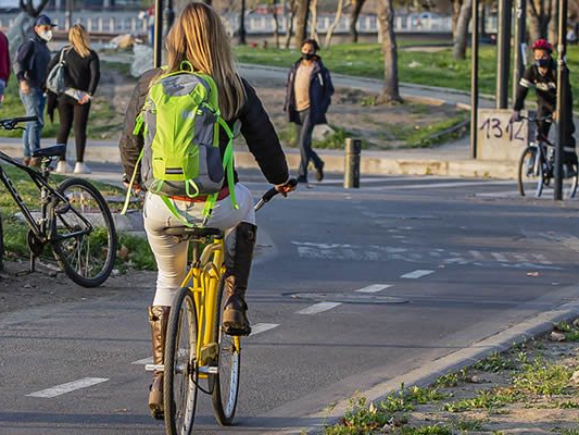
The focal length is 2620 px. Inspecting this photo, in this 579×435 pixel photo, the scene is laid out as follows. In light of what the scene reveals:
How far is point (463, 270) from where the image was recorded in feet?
77.0

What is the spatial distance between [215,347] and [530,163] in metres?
26.3

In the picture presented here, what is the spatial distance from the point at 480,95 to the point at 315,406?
55.4 metres

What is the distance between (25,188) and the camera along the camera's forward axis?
22416 mm

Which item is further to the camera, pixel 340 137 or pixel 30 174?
pixel 340 137

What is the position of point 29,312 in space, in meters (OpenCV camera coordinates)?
(-1.72, 0.63, 17.32)

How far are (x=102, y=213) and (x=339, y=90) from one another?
47363 millimetres

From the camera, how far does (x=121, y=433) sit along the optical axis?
11.4 metres

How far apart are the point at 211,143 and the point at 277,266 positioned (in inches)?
494

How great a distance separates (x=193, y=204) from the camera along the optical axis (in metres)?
10.7

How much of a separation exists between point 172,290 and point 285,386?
8.50 ft

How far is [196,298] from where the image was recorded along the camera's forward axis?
1069cm

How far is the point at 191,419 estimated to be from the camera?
1057 cm

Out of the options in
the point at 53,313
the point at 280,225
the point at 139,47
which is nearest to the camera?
the point at 53,313

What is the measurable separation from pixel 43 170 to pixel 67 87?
1401 cm

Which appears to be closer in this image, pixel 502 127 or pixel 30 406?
pixel 30 406

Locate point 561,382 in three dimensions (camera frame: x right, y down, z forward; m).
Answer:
(1.34, 0.81, 12.91)

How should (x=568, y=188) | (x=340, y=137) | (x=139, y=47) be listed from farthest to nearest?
(x=139, y=47)
(x=340, y=137)
(x=568, y=188)

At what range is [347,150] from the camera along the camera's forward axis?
128 feet

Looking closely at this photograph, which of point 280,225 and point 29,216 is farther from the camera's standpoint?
point 280,225

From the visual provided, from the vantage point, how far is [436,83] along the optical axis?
75.2 metres

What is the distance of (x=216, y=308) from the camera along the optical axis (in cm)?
1090

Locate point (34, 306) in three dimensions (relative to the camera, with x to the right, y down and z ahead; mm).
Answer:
(-1740, 603, 17870)
